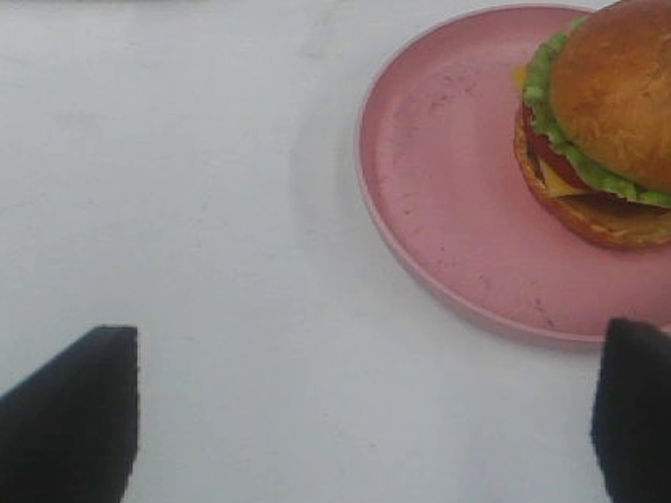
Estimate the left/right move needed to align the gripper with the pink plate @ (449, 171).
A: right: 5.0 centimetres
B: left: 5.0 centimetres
A
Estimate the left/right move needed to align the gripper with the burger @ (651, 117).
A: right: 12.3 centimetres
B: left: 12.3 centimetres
A
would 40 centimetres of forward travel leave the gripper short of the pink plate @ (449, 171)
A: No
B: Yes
A
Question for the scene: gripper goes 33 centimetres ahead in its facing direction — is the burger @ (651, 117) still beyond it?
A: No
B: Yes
A
